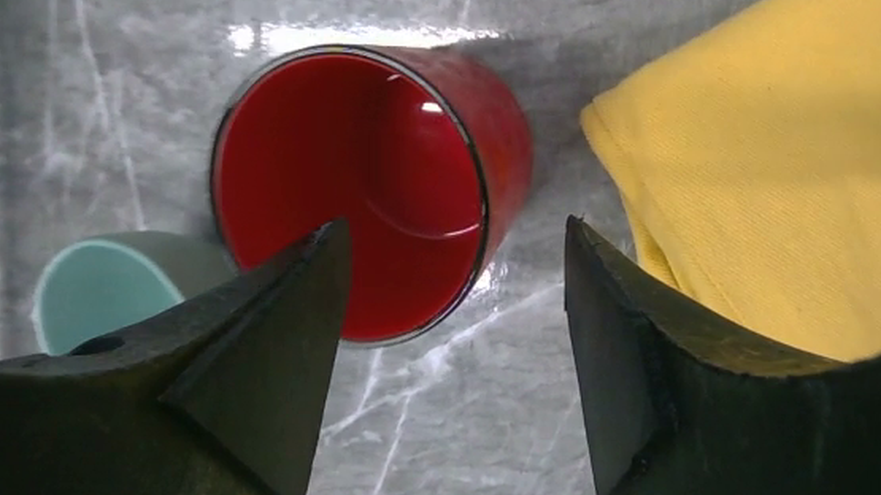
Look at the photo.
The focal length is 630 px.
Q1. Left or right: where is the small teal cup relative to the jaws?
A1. left

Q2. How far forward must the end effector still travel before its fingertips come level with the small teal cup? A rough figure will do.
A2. 45 mm

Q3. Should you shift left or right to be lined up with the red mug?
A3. left

